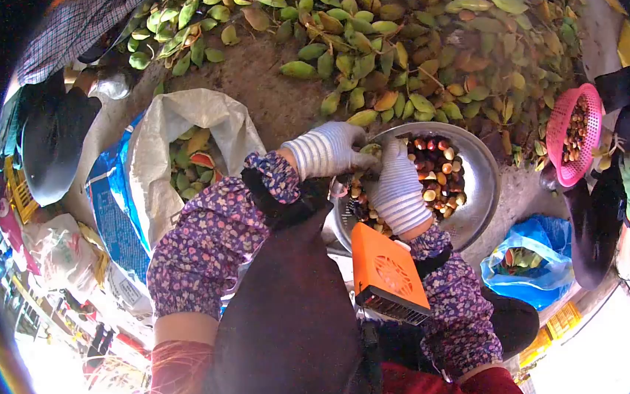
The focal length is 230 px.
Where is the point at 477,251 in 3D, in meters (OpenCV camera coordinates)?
(0.540, 0.180, 0.603)

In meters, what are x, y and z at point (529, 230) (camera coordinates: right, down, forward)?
(0.658, 0.100, 0.462)

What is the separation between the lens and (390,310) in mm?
183

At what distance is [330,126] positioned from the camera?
0.973ft

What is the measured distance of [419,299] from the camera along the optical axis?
0.196 metres

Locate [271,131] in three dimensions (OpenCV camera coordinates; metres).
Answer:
(-0.092, -0.136, 0.455)

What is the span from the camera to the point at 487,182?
0.368 meters

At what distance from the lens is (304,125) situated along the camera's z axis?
1.443 ft

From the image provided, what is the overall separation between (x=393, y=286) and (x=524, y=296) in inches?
28.97

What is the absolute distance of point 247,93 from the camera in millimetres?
415

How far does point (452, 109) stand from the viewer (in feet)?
1.247

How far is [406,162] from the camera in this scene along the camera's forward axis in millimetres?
276

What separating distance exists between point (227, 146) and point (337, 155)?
0.780ft

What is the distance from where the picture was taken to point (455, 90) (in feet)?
1.158
